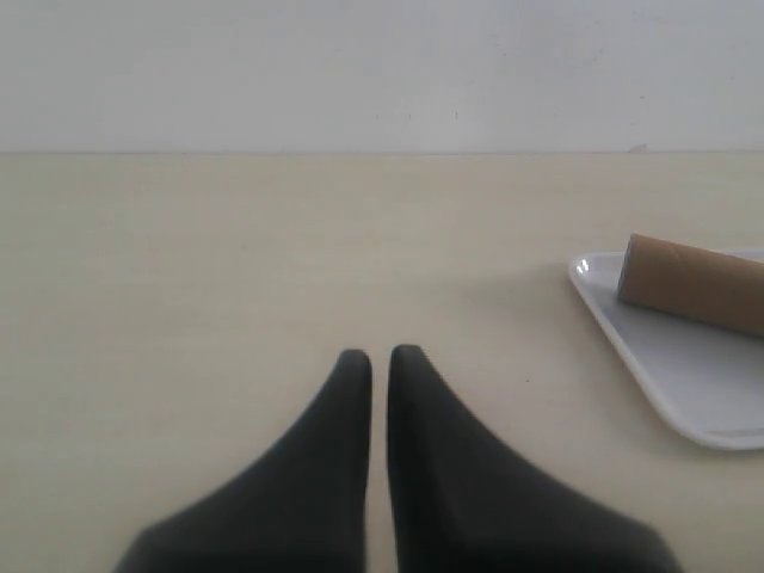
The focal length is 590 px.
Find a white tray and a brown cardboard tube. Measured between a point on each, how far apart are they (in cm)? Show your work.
White tray: pixel (698, 373), depth ≈ 38.2 cm
Brown cardboard tube: pixel (709, 287), depth ≈ 40.1 cm
Difference across the image ≈ 5.7 cm
Depth difference = 40.1 - 38.2 = 1.9 cm
Distance = √(difference across the image² + depth difference²) = √(5.7² + 1.9²) = 6.0 cm
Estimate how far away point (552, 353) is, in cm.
39.7
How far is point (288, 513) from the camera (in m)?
0.060
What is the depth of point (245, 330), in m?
0.412
